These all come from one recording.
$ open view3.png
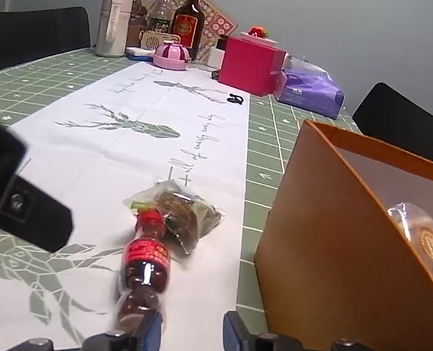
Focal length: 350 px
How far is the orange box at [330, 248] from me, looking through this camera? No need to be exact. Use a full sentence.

The camera depth at the orange box at [330, 248] is 156 millimetres.

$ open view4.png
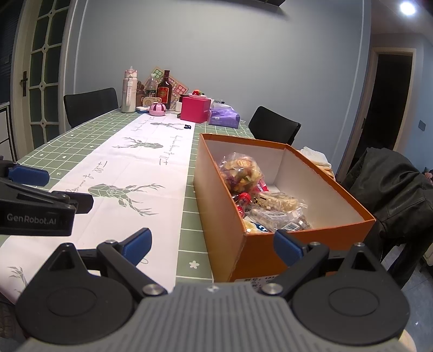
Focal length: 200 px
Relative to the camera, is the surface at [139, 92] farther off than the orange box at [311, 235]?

Yes

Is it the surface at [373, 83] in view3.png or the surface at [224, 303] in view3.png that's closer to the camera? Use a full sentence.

The surface at [373, 83] in view3.png and the surface at [224, 303] in view3.png differ in depth, and the closer of them is the surface at [224, 303] in view3.png.

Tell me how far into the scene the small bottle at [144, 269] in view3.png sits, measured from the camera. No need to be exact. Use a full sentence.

The camera depth at the small bottle at [144, 269] in view3.png is 187 millimetres.

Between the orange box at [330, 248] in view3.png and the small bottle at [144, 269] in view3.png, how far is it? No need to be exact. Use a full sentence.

The small bottle at [144, 269] in view3.png and the orange box at [330, 248] in view3.png sit about 101 millimetres from each other.

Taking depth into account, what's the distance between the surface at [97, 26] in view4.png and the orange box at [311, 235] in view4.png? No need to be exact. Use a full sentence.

A string stretched from the surface at [97, 26] in view4.png to the orange box at [311, 235] in view4.png would measure 1598 millimetres.

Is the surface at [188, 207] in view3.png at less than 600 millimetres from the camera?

Yes

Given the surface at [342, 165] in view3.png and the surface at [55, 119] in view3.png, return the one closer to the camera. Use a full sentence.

For the surface at [342, 165] in view3.png versus the surface at [55, 119] in view3.png, closer to the camera is the surface at [342, 165] in view3.png.

